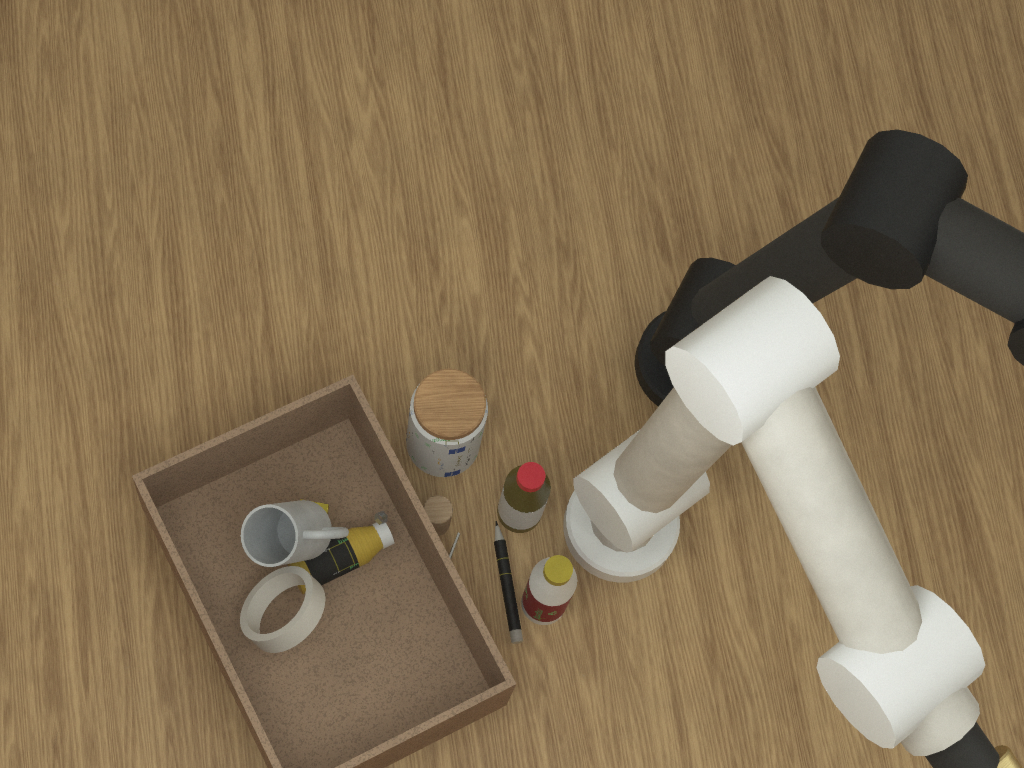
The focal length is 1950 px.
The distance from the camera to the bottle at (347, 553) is 2.1 meters.
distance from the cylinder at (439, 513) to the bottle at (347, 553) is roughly 0.1 meters
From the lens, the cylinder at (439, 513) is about 2.1 meters away.
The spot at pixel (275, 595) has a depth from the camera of 2.1 meters.
